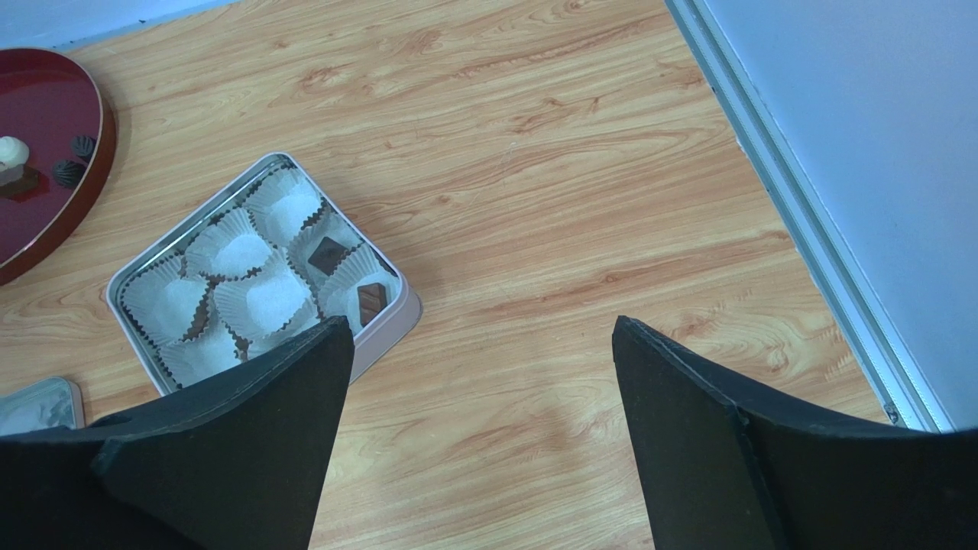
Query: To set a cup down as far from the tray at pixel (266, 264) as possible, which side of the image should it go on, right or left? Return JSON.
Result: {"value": "right"}
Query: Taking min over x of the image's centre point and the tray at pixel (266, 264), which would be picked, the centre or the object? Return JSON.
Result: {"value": "the object"}
